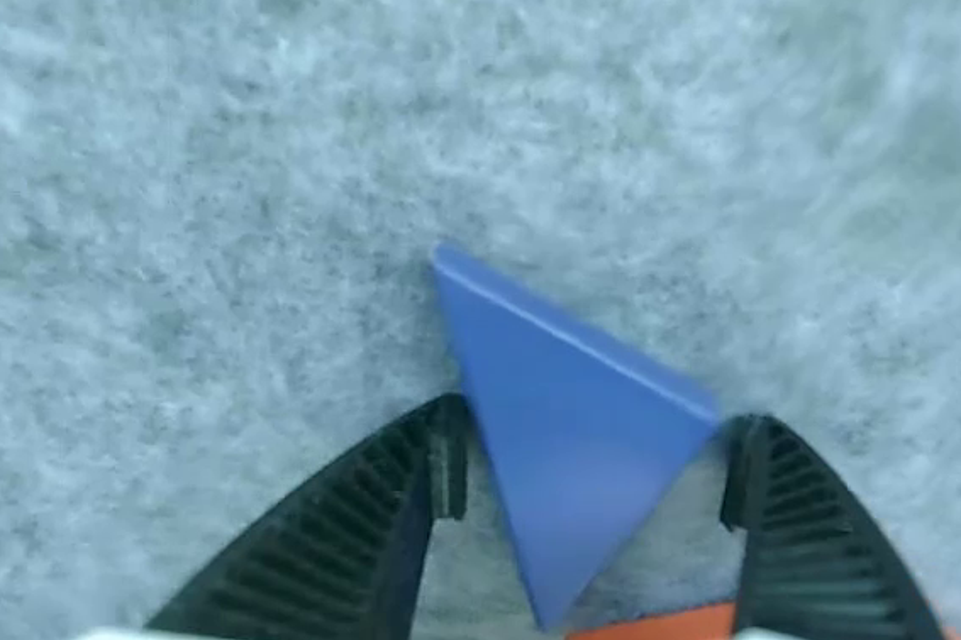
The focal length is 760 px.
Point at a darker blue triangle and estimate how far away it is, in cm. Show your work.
Position in the image: (570, 420)
Edge pixels: (484, 440), (686, 377)
Span in pixels = √((686 - 484)² + (440 - 377)²) = 212 px
True span ≈ 3.0 cm
Distance from the camera = focal length × true span / span in pixels = 760 × 3.0 / 212 = 10.8 cm
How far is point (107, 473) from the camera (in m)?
0.124
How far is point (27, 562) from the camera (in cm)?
13.0
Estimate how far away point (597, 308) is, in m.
0.110
